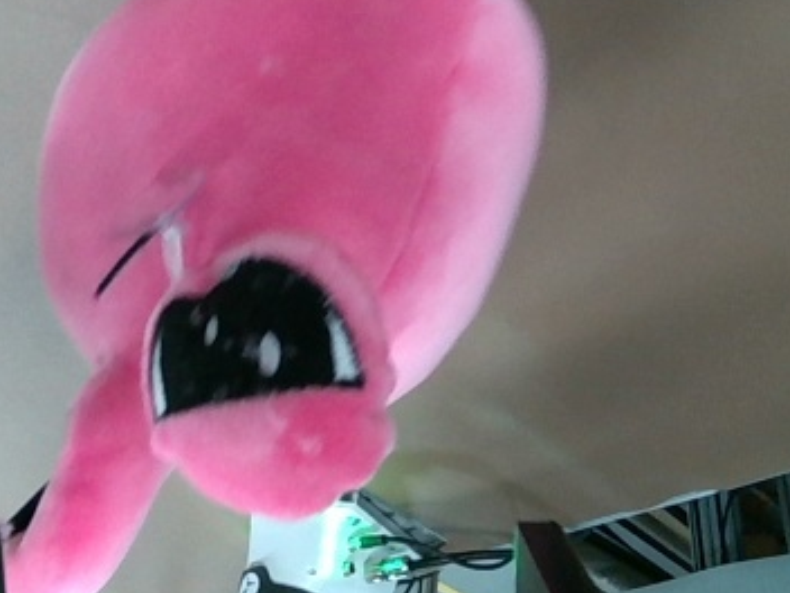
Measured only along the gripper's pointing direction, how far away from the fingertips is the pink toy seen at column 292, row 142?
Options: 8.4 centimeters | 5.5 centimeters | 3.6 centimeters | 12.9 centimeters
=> 8.4 centimeters
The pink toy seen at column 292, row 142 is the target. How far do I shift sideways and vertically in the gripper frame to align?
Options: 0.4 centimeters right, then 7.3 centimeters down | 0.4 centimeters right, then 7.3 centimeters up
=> 0.4 centimeters right, then 7.3 centimeters up
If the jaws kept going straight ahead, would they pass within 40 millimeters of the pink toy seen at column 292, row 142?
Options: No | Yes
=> No
